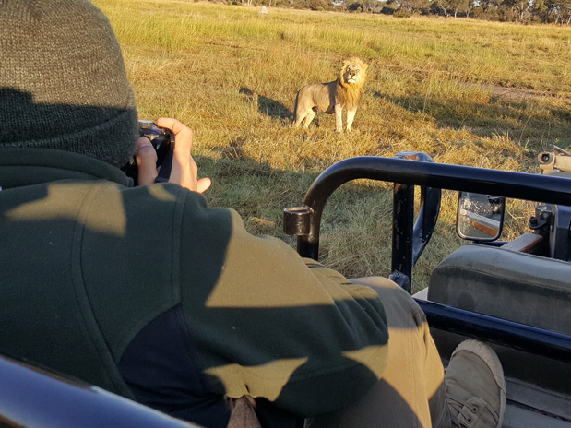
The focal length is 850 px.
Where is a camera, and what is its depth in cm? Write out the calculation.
Location: (160, 148)
Endpoints: (155, 182), (157, 124)
Span in the image = √((157 − 155)² + (182 − 124)²) = 58 px
Real span ≈ 7.8 cm
Depth = focal length × real span / span in the image = 850 × 7.8 / 58 = 114.3 cm
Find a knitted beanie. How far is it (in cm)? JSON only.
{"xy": [22, 69], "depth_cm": 90.1}
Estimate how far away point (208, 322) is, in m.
0.818
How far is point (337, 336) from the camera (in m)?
0.881
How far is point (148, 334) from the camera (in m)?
0.804
